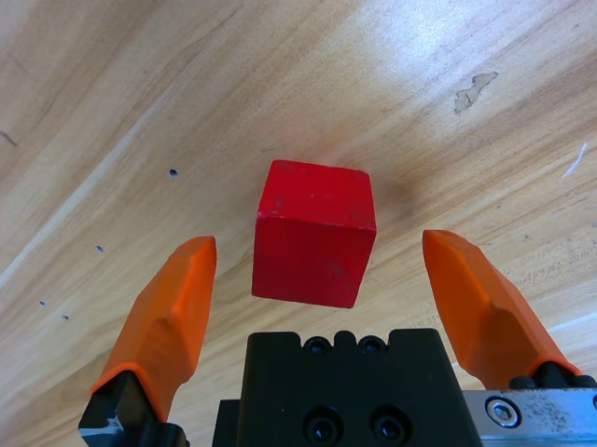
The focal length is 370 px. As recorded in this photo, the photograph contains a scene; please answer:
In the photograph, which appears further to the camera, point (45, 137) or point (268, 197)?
point (45, 137)

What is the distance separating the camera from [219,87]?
0.135 meters

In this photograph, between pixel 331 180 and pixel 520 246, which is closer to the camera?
pixel 331 180

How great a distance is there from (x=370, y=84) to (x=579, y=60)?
68 millimetres

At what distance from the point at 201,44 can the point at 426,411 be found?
12.8cm

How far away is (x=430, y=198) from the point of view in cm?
15.7

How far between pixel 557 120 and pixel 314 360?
0.128 m

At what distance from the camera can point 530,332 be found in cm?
8.5

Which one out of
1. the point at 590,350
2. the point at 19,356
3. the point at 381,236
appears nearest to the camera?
the point at 381,236

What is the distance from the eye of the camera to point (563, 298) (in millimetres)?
186

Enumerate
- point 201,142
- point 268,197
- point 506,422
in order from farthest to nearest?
1. point 201,142
2. point 268,197
3. point 506,422

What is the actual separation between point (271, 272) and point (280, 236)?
17 millimetres

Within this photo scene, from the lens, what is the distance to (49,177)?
0.165 m

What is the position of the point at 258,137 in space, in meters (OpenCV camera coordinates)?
(-0.015, -0.035, 0.146)

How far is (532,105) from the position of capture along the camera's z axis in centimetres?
13.1

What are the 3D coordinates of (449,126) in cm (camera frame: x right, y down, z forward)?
(5.7, -3.8, 13.7)

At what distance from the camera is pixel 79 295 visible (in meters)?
0.213

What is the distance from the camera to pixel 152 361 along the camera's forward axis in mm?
87

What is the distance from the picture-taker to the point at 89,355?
0.250 metres

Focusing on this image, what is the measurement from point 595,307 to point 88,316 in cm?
28.6

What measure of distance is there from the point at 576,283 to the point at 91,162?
0.235m

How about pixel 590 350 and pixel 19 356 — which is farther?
pixel 19 356

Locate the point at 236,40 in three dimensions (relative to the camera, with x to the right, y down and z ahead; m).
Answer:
(-0.021, -0.064, 0.125)
